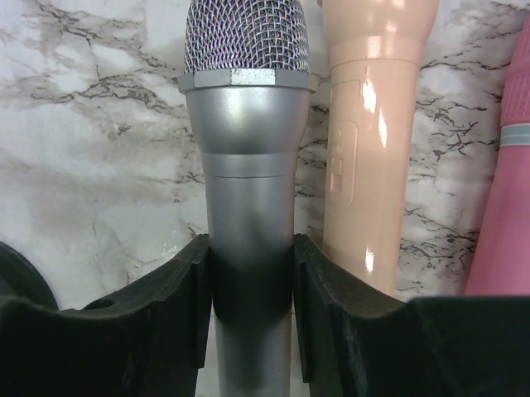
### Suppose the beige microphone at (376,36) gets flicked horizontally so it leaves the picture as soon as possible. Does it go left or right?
right

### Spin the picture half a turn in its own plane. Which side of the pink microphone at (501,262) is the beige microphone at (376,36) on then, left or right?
right

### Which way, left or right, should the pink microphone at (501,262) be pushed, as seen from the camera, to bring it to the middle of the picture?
left

